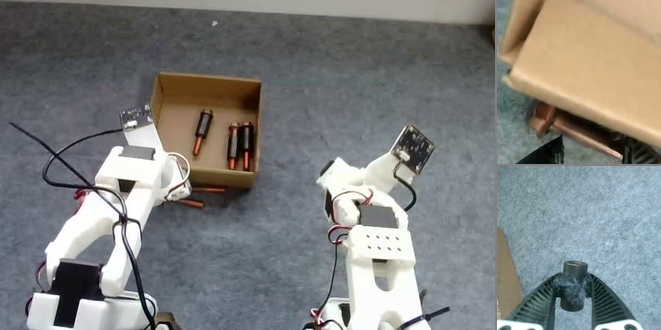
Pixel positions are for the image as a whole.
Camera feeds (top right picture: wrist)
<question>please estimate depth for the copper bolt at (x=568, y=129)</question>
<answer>0.121 meters.</answer>
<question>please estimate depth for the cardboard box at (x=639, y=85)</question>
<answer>0.084 meters.</answer>
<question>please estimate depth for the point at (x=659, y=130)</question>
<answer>0.072 meters.</answer>
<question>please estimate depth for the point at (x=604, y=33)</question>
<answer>0.099 meters.</answer>
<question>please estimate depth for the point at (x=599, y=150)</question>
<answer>0.125 meters.</answer>
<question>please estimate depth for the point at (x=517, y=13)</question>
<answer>0.066 meters.</answer>
